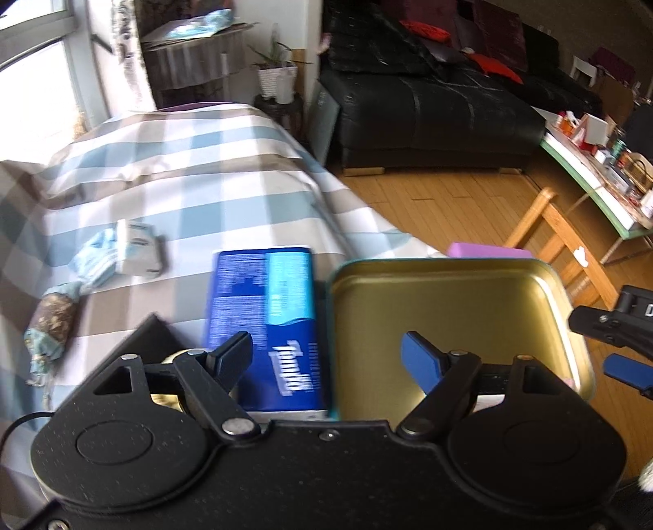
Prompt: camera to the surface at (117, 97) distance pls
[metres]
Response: The surface at (117, 97) sits about 0.889 metres away.

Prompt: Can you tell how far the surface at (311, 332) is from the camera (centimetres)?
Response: Somewhere near 23.4 centimetres.

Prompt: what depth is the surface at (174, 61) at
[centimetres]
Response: 61.0 centimetres.

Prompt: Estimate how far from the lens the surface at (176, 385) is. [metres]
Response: I'd estimate 0.085 metres.

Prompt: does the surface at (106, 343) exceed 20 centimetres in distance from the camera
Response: Yes

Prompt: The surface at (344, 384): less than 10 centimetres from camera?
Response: No

